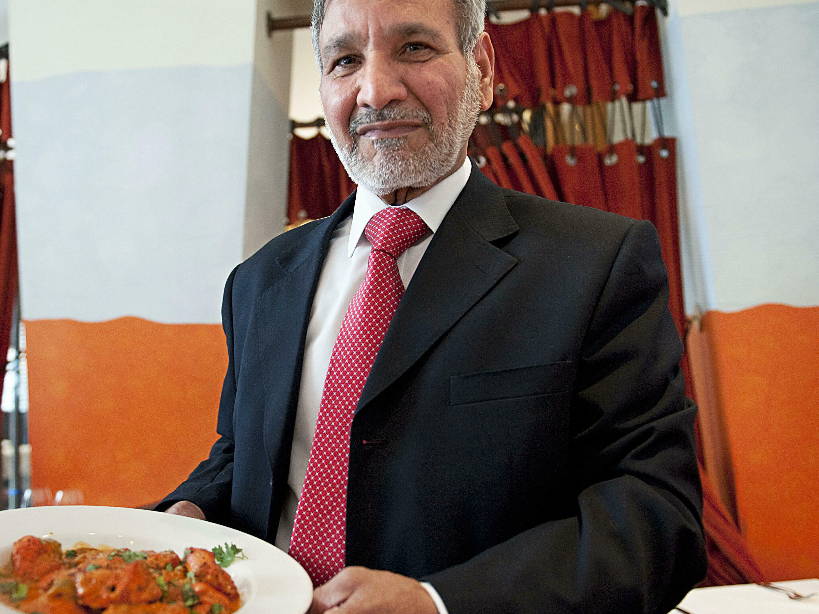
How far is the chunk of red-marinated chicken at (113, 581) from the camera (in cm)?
71.3
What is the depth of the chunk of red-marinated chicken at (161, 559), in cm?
81.3
